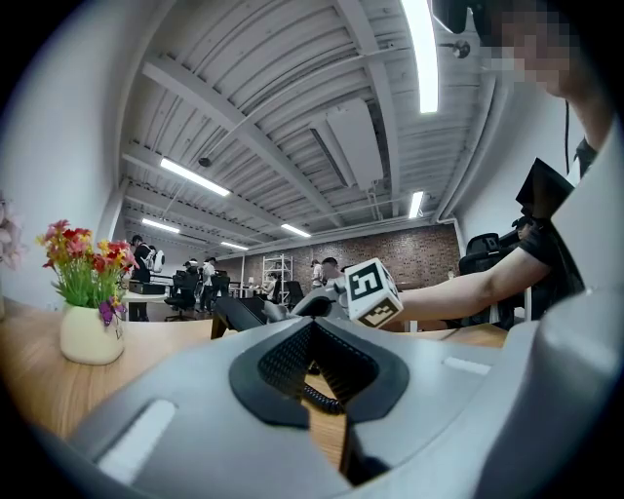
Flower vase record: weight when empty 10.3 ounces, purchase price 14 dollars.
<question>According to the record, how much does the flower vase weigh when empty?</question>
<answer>10.3 ounces</answer>
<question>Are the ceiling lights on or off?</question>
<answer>They are on.</answer>
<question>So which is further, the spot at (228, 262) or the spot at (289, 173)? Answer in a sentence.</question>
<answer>The more distant is the spot at (228, 262).</answer>
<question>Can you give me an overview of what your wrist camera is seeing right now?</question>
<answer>I see a wooden table with a vase of bright flowers on the left, and my dark gripper jaws in front. A person's arm reaches in from the right near a cube with black-and-white marker patterns. Behind them is a large room with a brick wall, several people, and a ceiling with long lights.</answer>
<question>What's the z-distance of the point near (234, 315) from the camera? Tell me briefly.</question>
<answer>0.24 meters.</answer>
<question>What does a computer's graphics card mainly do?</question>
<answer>A graphics card mainly processes and renders the images shown on a display.</answer>
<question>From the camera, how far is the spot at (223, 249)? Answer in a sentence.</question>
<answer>I'd say 5.34 meters.</answer>
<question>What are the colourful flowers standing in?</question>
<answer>The colourful flowers are in a rounded, cream-coloured vase on the wooden table.</answer>
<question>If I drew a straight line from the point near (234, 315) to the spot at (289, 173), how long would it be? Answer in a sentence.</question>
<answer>It's about 2.53 meters.</answer>
